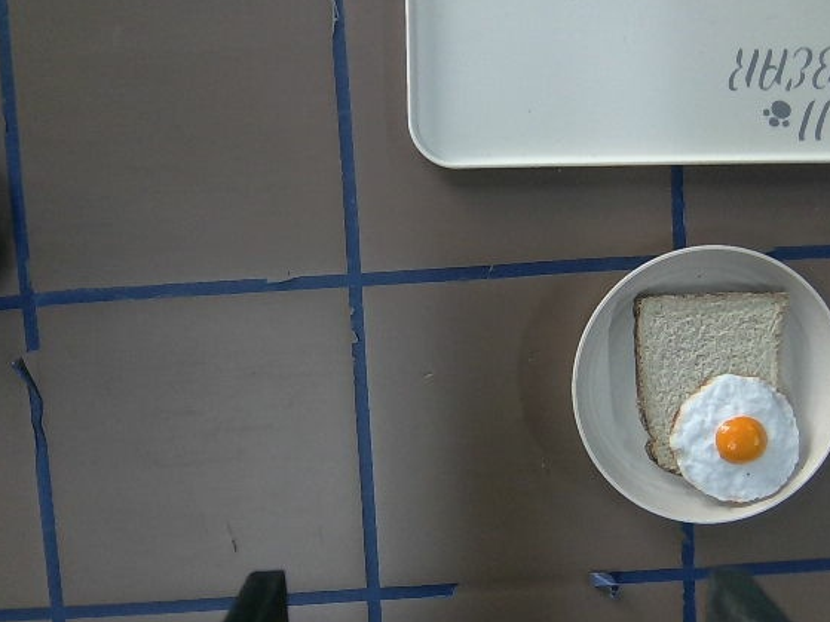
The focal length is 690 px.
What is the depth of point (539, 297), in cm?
51.2
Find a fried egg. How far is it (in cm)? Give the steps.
Pixel: (735, 435)
Edge pixels: (670, 437), (798, 437)
Size in the image = 798 − 670 = 128 px
Real size ≈ 9.3 cm
Depth = focal length × real size ÷ size in the image = 690 × 9.3 ÷ 128 = 50.1 cm
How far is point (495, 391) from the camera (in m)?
0.516
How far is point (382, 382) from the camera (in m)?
0.515
